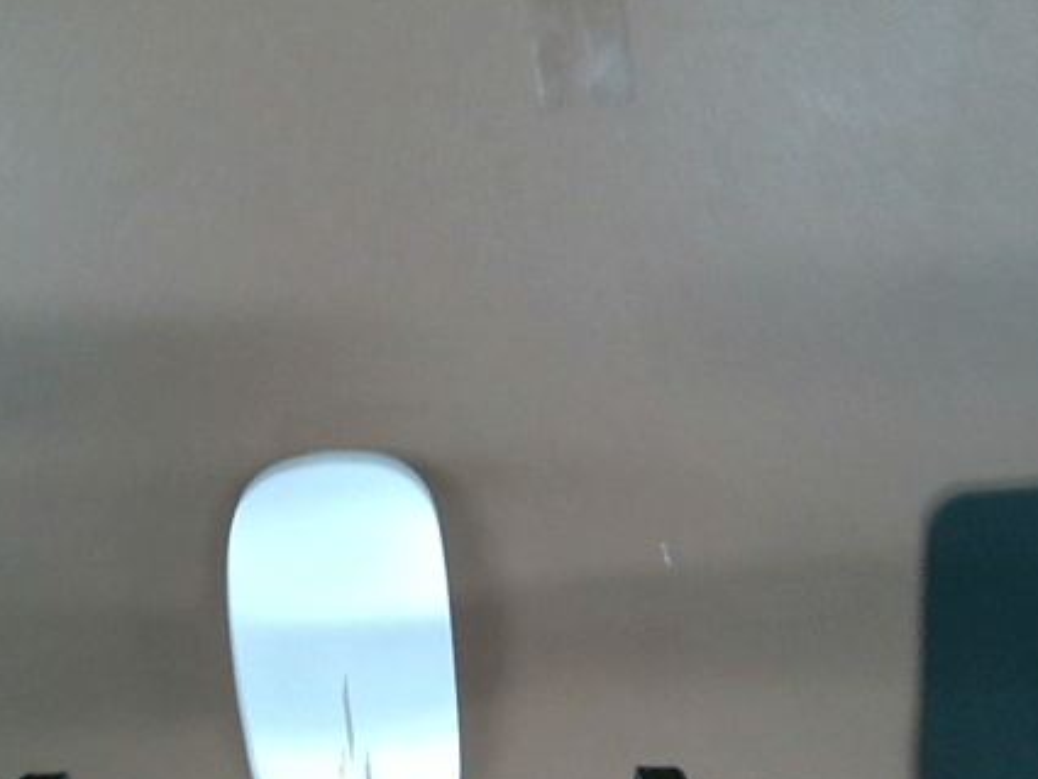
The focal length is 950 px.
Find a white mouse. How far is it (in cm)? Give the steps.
Position in the image: (338, 577)
Endpoints: (235, 661), (449, 642)
Size in pixels = √((449 - 235)² + (661 - 642)²) = 215 px
Actual size ≈ 5.9 cm
Distance from the camera = focal length × actual size / size in pixels = 950 × 5.9 / 215 = 26.1 cm
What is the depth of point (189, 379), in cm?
25.3
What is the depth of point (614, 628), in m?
0.267
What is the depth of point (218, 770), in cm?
27.9
